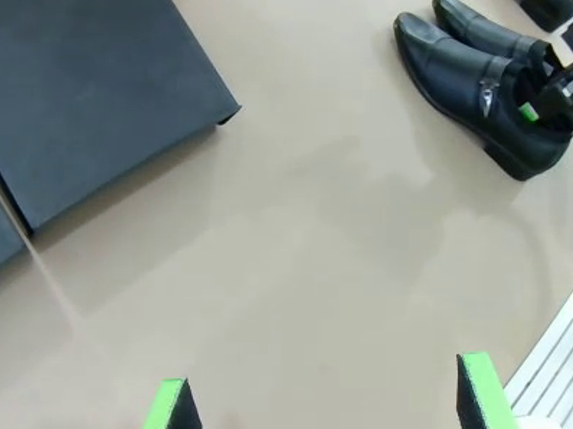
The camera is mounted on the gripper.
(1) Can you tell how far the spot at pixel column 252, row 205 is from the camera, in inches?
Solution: 19.9 inches.
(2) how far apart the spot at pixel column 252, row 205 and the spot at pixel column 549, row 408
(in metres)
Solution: 0.532 metres.
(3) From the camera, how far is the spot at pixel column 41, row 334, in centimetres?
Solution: 40.1 centimetres.
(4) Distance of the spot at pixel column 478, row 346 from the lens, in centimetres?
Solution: 51.6 centimetres.
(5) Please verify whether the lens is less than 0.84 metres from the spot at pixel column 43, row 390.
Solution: Yes.
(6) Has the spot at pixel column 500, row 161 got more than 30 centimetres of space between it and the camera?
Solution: Yes.
